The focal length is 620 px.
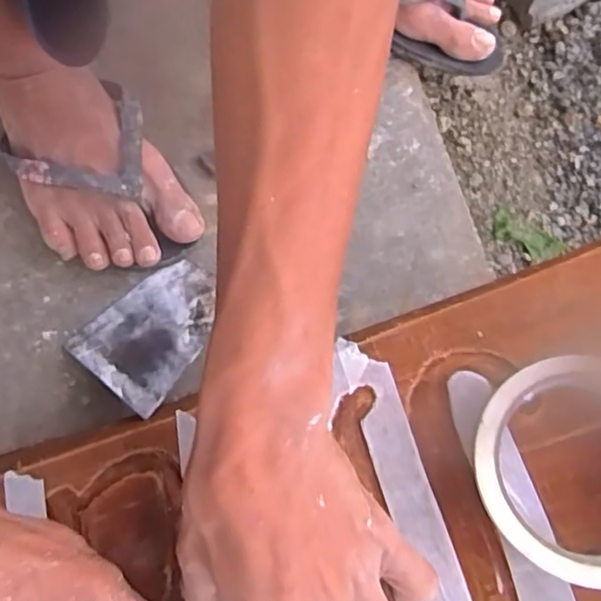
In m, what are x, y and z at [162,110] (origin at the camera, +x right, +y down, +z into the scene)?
(-0.110, -0.152, 0.487)

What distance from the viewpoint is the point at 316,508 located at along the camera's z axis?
258 mm

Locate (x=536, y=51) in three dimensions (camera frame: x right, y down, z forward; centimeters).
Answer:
(33.8, -35.8, 85.9)

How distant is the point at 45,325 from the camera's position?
43.6cm

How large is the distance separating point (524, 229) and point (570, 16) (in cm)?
33.2

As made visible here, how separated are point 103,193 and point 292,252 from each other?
24.6 cm

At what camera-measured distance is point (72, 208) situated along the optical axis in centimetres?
42.9

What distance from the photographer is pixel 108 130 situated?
0.424 metres

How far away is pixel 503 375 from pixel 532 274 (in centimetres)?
5.8

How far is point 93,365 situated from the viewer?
410mm

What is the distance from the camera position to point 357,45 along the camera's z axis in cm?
20.3

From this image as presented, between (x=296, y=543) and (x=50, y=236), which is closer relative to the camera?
(x=296, y=543)

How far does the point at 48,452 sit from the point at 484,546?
0.247 metres

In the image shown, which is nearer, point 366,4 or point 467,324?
point 366,4

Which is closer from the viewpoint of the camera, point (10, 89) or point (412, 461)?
point (412, 461)

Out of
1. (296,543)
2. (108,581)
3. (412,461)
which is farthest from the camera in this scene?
(412,461)

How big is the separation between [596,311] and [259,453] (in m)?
0.193

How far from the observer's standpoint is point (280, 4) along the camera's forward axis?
19.5cm

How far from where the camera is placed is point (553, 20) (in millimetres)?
855

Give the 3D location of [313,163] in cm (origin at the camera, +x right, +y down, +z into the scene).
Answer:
(0.5, -4.9, 21.8)

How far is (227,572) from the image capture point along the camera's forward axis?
25.5 centimetres

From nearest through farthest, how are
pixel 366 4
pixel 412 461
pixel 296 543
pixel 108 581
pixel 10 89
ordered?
pixel 366 4, pixel 296 543, pixel 108 581, pixel 412 461, pixel 10 89

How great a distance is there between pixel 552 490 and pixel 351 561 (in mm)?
110
